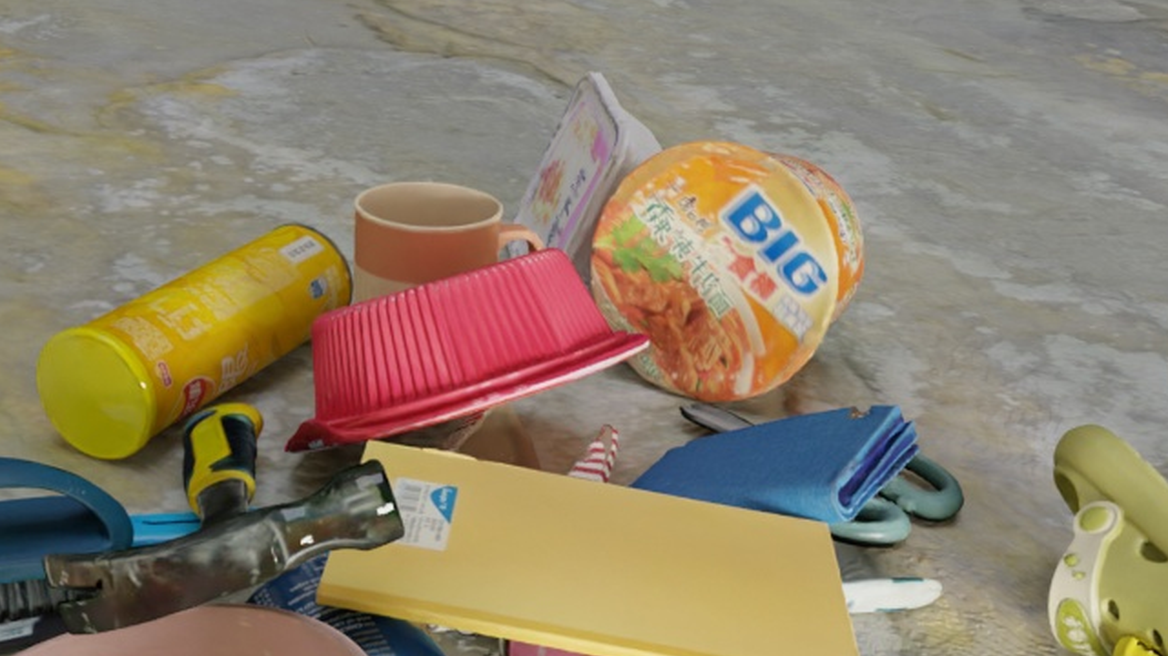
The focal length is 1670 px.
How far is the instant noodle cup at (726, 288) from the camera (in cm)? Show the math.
Opposite edges: (590, 271), (861, 271)
Physical size across the line of sight ≈ 16.3 cm
Size in pixels = 861 - 590 = 271 px
Depth = focal length * physical size / size in pixels = 1670 * 16.3 / 271 = 100.4 cm
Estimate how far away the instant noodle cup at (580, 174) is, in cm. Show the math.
Opposite edges: (623, 106), (542, 247)
Physical size across the line of sight ≈ 10.8 cm
Size in pixels = sqrt((623 - 542)^2 + (247 - 106)^2) = 163 px
Depth = focal length * physical size / size in pixels = 1670 * 10.8 / 163 = 110.7 cm
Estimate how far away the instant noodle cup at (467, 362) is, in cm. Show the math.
Opposite edges: (286, 445), (648, 339)
Physical size across the line of sight ≈ 19.2 cm
Size in pixels = sqrt((648 - 286)^2 + (445 - 339)^2) = 377 px
Depth = focal length * physical size / size in pixels = 1670 * 19.2 / 377 = 85.1 cm
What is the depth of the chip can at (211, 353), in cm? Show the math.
Opposite edges: (48, 417), (349, 268)
Physical size across the line of sight ≈ 18.8 cm
Size in pixels = sqrt((349 - 48)^2 + (417 - 268)^2) = 336 px
Depth = focal length * physical size / size in pixels = 1670 * 18.8 / 336 = 93.4 cm
